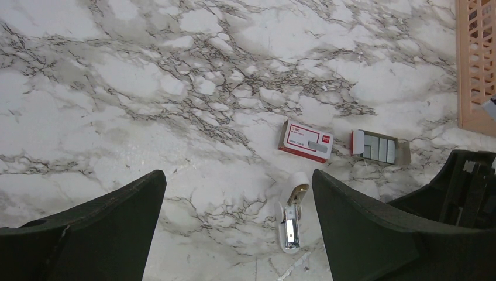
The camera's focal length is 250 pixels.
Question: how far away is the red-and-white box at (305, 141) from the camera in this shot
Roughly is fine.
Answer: 0.33 m or so.

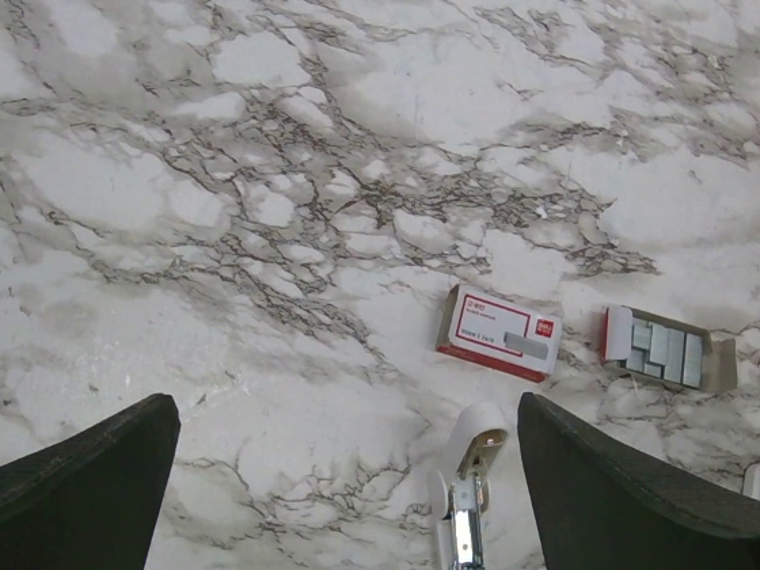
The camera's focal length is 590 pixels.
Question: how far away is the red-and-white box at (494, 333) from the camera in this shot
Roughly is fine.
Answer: 0.34 m or so.

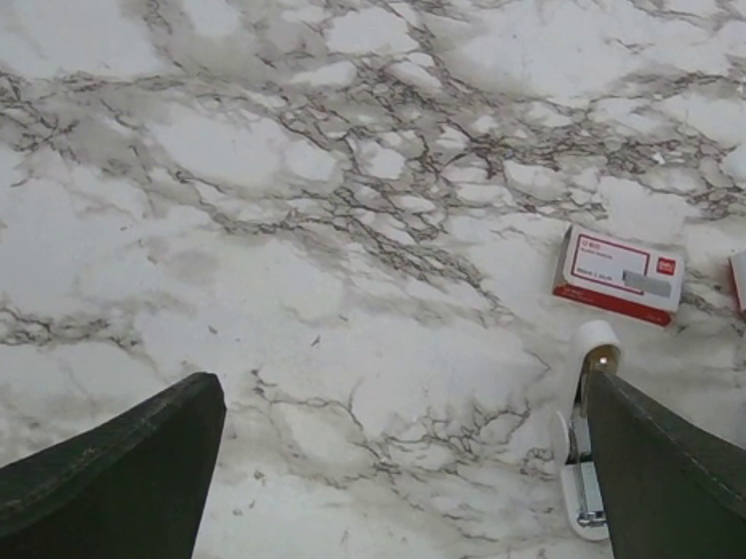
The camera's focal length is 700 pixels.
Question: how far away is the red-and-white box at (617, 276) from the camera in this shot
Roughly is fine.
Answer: 0.39 m or so.

